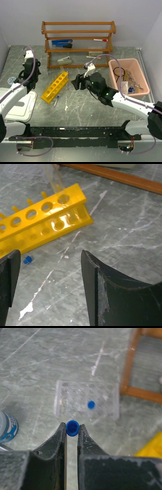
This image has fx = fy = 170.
Input: Quick one: lateral offset from the jaws to the yellow test-tube rack at pixel 33,221 in millimetres? Leave out the unit. Count right as positive.
Output: -35
Input: What is the distance between the camera and the yellow test-tube rack at pixel 33,221 in millimetres? Leave out the unit.
Output: 289
